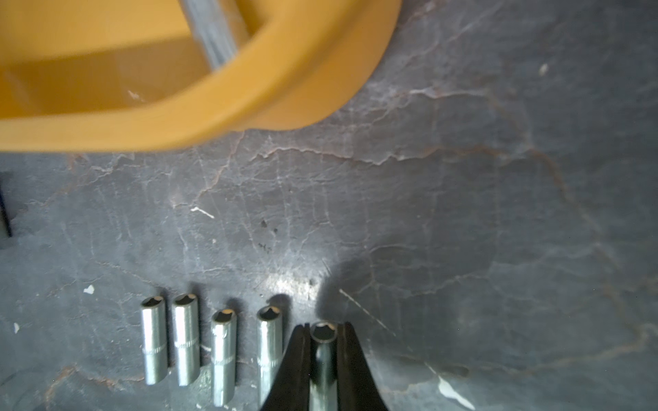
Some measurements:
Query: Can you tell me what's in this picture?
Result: A dark gripper is at a small silver metal cylinder beside a row of similar ones on a dark, veined surface, with part of a yellow-orange container above.
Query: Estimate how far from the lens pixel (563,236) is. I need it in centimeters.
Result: around 7.5 cm
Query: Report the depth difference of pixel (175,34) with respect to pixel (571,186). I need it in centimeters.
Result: around 2.8 cm
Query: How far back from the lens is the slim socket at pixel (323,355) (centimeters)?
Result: around 7.8 cm
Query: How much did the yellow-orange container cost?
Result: Can't tell from the photo.
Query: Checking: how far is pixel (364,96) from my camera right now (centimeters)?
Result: around 8.7 cm
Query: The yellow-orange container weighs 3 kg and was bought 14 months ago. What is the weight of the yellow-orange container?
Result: The yellow-orange container weighs 3 kg.
